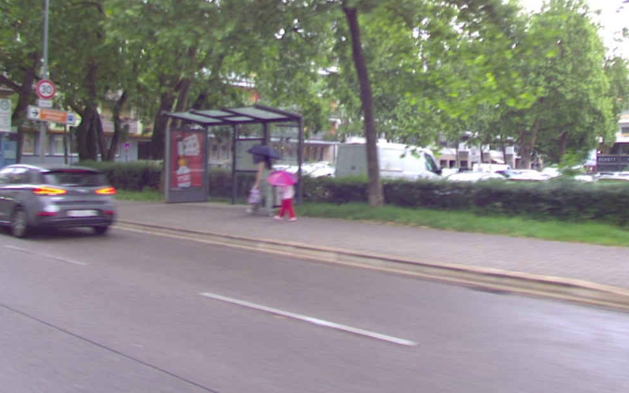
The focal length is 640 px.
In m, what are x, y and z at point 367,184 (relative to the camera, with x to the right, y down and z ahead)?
(1.56, -0.36, 18.84)

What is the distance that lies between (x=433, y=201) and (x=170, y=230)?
23.2 ft

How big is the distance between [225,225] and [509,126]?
56.9 metres

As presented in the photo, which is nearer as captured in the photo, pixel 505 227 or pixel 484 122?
pixel 505 227

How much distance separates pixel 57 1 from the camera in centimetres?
2099

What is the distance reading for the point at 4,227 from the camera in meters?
13.5

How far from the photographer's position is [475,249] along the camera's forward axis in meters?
10.5

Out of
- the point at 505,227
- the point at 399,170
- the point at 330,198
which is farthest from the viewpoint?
the point at 399,170

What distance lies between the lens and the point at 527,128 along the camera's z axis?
227 ft

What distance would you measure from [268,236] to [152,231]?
10.9 ft

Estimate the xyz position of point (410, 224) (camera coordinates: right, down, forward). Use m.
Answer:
(2.07, 0.59, 13.80)

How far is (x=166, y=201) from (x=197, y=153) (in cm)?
225

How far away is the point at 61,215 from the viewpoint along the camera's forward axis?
11969 mm

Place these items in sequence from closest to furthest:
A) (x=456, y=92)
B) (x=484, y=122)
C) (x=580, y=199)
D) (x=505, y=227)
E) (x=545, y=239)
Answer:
(x=545, y=239) → (x=505, y=227) → (x=580, y=199) → (x=456, y=92) → (x=484, y=122)

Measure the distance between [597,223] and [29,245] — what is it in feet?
38.0

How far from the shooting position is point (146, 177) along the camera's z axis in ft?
88.9

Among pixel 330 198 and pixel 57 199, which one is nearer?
pixel 57 199

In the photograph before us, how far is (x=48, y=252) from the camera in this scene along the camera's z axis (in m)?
11.0

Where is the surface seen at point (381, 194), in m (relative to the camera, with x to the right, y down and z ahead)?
(1.78, -0.06, 16.89)

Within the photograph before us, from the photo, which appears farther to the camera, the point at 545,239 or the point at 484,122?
the point at 484,122

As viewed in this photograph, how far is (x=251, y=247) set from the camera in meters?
12.1

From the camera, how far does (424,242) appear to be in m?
11.3

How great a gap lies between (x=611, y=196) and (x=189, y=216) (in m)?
10.1
